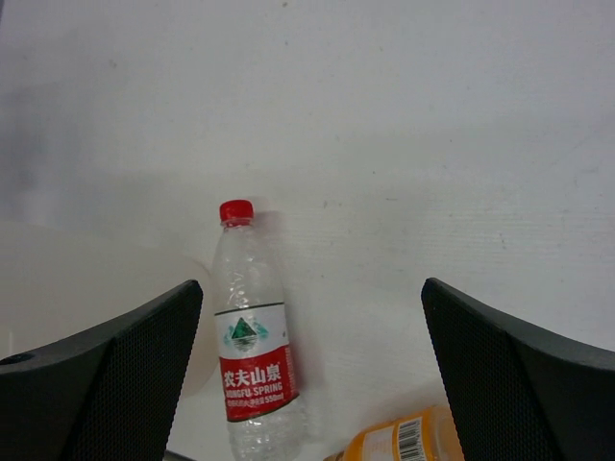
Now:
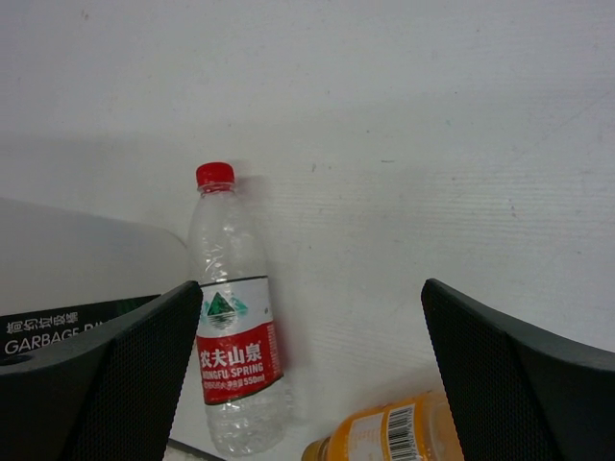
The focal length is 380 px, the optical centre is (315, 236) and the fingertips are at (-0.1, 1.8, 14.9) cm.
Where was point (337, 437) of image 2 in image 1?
[351, 450]
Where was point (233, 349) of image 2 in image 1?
[255, 369]
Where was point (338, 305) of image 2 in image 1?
[349, 329]
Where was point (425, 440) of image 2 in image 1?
[432, 449]
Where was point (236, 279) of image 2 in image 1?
[256, 305]
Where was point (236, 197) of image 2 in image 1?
[255, 230]
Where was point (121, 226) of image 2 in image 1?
[152, 256]
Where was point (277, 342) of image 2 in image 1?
[293, 363]
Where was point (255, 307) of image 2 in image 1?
[274, 331]
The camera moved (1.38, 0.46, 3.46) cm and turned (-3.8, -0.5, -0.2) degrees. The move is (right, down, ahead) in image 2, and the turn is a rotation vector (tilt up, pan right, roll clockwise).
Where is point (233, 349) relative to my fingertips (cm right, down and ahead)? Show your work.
In image 1: (255, 369)
Lens distortion: small
Corrected for the turn = (255, 369) rotated by (3.8, 0.5, 0.2) degrees = (259, 341)
Disparity in x = 259 - 233 = 26 px
Pixels from centre = 259 - 315 = -56 px
Depth = (focal length * move right - pixels from centre * move ahead) / disparity = (380 * 1.38 - (-56) * 3.46) / 26 = (524.4 - (-193.76)) / 26 = 718.16 / 26 = 27.6 cm
Right of the camera = (x - centre x) * depth / focal length = (233 - 315) * 27.6 / 380 = -6.0 cm
Down from the camera = (y - centre y) * depth / focal length = (349 - 236) * 27.6 / 380 = 8.2 cm
From the fingertips = (right, down, depth) - fingertips = (-6.0, 8.2, 27.6) - (-0.1, 1.8, 14.9) = (-5.9, 6.4, 12.7) cm
Would the fingertips close on that exact spot? no
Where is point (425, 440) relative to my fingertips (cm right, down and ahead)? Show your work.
In image 1: (432, 449)
Lens distortion: small
Corrected for the turn = (432, 449) rotated by (3.8, 0.5, 0.2) degrees = (431, 418)
Disparity in y = 418 - 440 = -22 px
Pixels from centre = 418 - 236 = 182 px
Depth = (focal length * move down - pixels from centre * move ahead) / disparity = (380 * 0.46 - 182 * 3.46) / (-22) = (174.8 - 629.72) / (-22) = -454.92 / (-22) = 20.7 cm
Right of the camera ~ 6.1 cm
Down from the camera ~ 11.3 cm
From the fingertips = (right, down, depth) - fingertips = (6.1, 11.3, 20.7) - (-0.1, 1.8, 14.9) = (6.2, 9.5, 5.8) cm
Would the fingertips close on that exact spot? no
